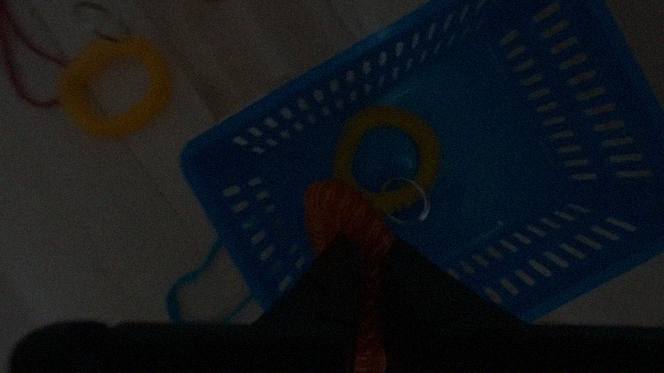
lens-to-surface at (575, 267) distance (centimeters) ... 14.4
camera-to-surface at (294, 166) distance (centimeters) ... 19.1
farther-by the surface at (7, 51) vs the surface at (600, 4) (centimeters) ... 6.3
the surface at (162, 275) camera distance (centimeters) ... 20.0
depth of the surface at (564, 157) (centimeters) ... 18.0
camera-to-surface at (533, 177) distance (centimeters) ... 18.8
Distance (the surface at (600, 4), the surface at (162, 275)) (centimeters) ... 21.7
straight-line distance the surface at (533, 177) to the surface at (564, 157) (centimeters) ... 1.6
